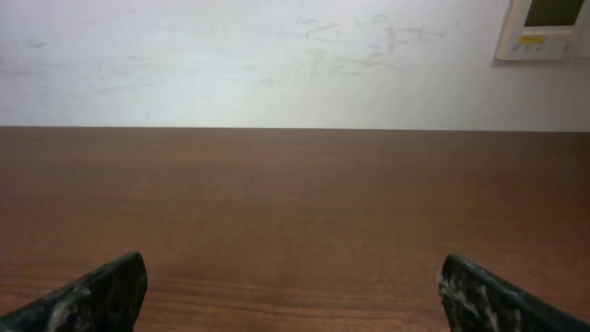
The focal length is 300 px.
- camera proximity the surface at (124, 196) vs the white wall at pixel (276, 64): surface at (124, 196)
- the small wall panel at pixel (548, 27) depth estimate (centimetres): 50.2
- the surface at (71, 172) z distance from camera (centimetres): 49.0
